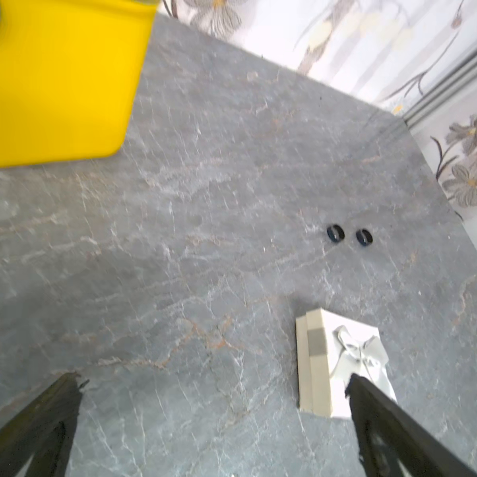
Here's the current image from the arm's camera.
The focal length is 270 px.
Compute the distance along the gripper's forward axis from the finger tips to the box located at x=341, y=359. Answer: That'd be 8.4 centimetres.
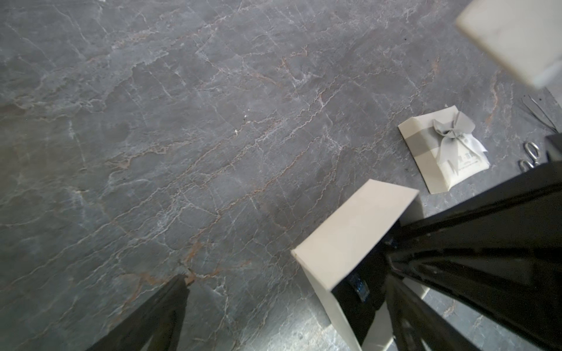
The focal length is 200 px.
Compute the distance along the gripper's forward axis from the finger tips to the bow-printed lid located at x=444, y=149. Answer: That'd be 11.6 centimetres.
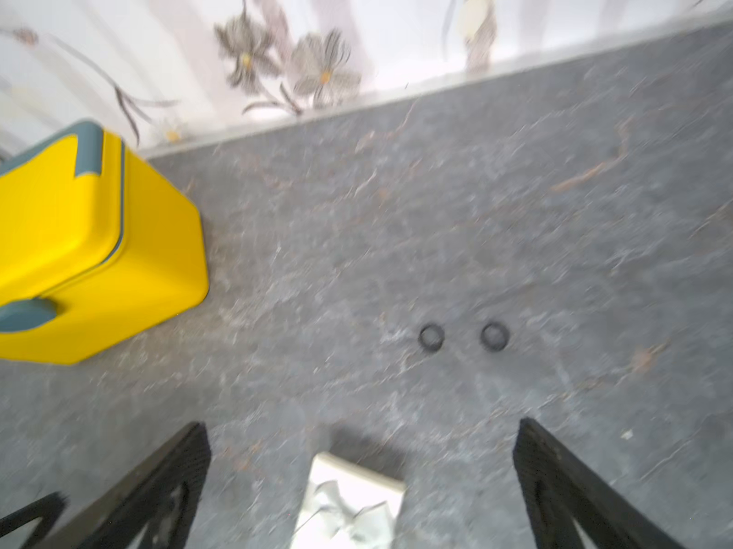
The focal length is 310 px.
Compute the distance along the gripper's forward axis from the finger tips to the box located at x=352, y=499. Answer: That'd be 7.3 centimetres.
